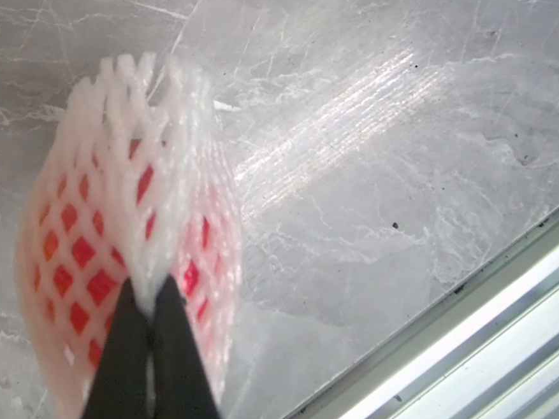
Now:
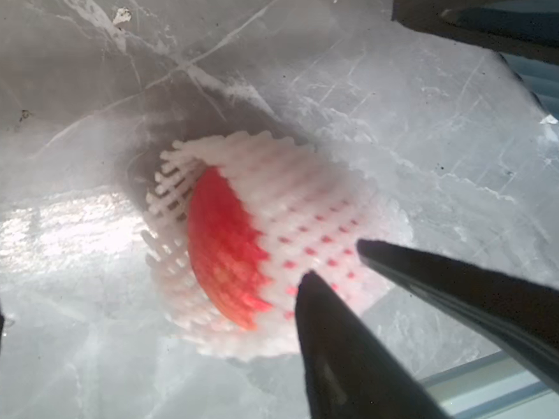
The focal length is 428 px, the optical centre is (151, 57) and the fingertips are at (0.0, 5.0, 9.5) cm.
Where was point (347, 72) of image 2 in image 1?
[279, 38]
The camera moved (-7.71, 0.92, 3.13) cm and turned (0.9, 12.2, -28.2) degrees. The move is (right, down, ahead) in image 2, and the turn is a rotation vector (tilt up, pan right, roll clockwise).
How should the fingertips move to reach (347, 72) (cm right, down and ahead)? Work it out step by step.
In image 1: (279, 38)
Lens distortion: small
Without the rotation = (279, 38) rotated by (-0.9, -12.2, 28.2) degrees = (180, 84)
Disparity in x = 180 - 347 = -167 px
Pixels from centre = 180 - 151 = 29 px
Depth = (focal length × move right - pixels from centre × move ahead) / disparity = (428 × (-7.71) - 29 × 3.13) / (-167) = (-3299.88 - 90.77) / (-167) = -3390.65 / (-167) = 20.3 cm
Right of the camera = (x - centre x) × depth / focal length = (347 - 151) × 20.3 / 428 = 9.3 cm
Down from the camera = (y - centre y) × depth / focal length = (72 - 57) × 20.3 / 428 = 0.7 cm
Offset = (right, down, depth) - fingertips = (9.3, 0.7, 20.3) - (0.0, 5.0, 9.5) = (9.3, -4.3, 10.8) cm
Would closing now pinch that exact spot? no
